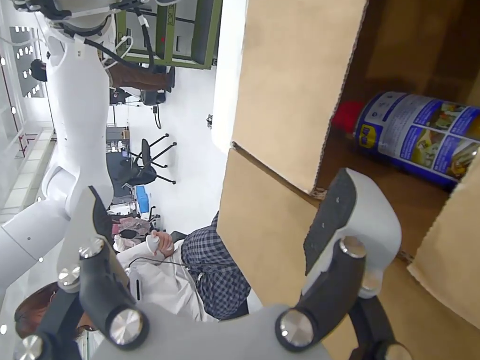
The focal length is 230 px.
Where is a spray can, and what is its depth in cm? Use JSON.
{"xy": [417, 141], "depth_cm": 16.5}
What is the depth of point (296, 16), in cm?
14.1
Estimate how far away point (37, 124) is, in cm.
546.3
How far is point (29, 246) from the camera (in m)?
0.37
